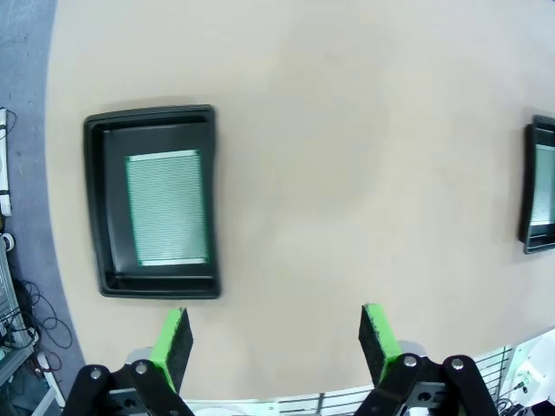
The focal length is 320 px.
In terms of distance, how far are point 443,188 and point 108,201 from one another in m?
0.374

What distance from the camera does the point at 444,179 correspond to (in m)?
0.339

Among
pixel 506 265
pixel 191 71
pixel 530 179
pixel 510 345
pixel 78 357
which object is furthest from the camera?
pixel 78 357

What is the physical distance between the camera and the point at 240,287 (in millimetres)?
342

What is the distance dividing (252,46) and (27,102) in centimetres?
128.0

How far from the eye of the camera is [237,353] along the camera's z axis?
0.358 metres

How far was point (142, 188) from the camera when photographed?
312 mm

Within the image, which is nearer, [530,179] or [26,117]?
[530,179]

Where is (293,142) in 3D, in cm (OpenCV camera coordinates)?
(1.6, -6.5, 31.8)

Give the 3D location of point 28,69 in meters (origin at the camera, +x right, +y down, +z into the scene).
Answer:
(-1.054, -0.596, 0.978)

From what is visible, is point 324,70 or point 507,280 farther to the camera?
point 507,280

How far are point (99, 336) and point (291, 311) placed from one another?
246mm

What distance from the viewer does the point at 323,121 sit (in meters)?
0.317

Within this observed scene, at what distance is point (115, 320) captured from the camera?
33.9 centimetres

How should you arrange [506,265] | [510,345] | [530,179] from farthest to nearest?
[510,345], [506,265], [530,179]

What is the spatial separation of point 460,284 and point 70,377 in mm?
1788

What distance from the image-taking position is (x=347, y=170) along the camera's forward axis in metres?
0.328

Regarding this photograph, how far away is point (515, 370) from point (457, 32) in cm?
77.6

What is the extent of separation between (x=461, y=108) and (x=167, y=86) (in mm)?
328

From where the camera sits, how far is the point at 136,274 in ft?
1.076

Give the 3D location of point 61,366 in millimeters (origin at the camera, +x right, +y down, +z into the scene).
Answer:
(-1130, 822, 1264)

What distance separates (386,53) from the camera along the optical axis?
0.308m

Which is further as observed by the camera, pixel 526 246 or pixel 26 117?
pixel 26 117
